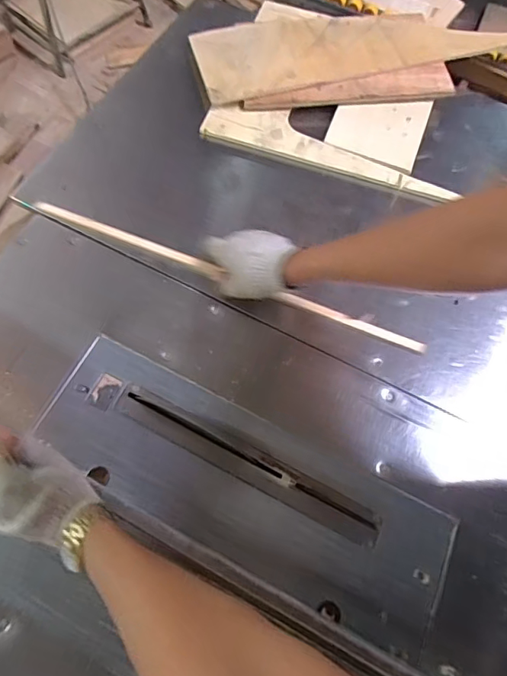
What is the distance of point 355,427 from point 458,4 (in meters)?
1.730

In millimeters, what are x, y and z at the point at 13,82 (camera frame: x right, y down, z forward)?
(-875, -931, 1619)

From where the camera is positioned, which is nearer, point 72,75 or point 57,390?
point 57,390

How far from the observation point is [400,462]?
0.594m

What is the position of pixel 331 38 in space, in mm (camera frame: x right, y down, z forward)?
(135, -522, 774)

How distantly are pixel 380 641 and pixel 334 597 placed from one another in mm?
59

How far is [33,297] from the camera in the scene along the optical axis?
633 millimetres

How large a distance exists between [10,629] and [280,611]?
0.275 m

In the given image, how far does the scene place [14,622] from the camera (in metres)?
0.519

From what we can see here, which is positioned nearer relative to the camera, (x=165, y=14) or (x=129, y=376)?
(x=129, y=376)

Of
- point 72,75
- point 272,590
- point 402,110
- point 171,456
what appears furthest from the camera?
point 72,75

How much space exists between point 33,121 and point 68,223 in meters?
1.050

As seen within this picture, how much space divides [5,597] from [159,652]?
0.921 ft

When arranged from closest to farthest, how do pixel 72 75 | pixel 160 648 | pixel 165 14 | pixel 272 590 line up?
pixel 160 648 < pixel 272 590 < pixel 72 75 < pixel 165 14

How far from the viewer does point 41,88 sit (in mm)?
1609

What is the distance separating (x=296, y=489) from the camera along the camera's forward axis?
1.884ft

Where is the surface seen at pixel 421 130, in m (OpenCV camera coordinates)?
(0.274, -0.340, 0.746)

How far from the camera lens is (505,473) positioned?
59.5 cm

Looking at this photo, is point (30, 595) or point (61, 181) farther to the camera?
point (61, 181)

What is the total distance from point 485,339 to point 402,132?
1.161ft

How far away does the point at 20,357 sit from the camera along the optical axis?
2.011 feet

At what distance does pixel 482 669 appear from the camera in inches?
20.77

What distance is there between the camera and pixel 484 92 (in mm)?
845
